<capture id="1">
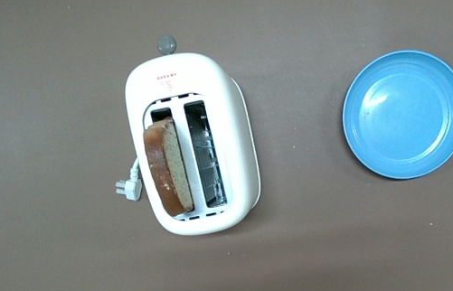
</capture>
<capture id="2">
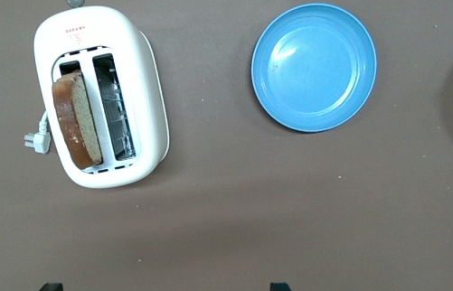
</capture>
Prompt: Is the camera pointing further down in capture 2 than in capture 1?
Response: yes

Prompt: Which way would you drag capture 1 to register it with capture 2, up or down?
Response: up

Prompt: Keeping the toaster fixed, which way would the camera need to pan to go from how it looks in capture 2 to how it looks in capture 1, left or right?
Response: left

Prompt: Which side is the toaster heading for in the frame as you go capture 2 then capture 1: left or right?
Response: right

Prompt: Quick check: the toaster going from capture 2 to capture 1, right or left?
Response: right

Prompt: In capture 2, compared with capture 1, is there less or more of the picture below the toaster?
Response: more

